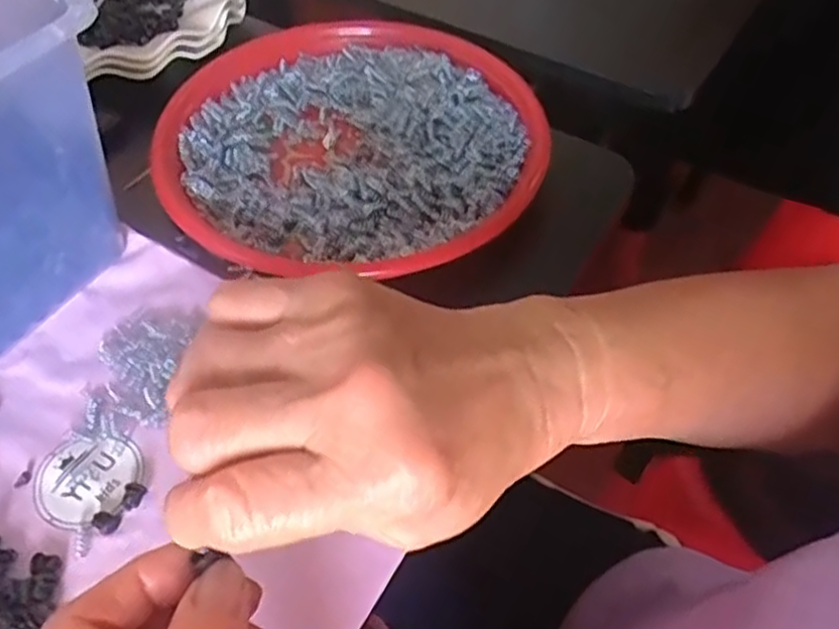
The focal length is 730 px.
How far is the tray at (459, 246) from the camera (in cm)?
46.1
